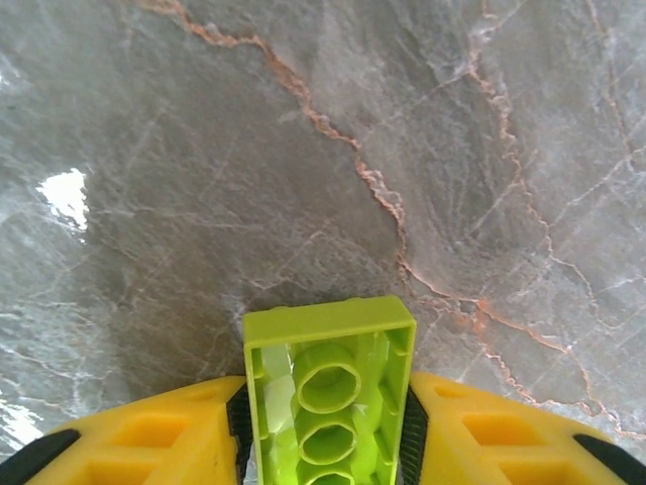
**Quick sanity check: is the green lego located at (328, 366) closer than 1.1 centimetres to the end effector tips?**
No

